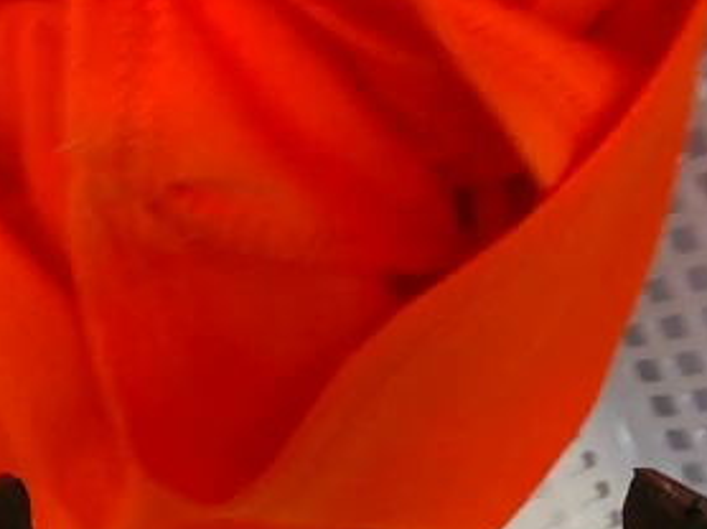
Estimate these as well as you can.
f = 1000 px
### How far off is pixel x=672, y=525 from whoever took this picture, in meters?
0.127 m

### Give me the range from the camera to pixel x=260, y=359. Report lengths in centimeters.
18.1 cm

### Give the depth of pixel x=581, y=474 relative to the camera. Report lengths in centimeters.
28.7 cm

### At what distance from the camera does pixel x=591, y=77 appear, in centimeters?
16.6 cm

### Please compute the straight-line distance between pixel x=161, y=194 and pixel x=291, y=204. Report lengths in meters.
0.021 m

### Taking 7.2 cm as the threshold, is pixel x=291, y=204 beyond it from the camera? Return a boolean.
true

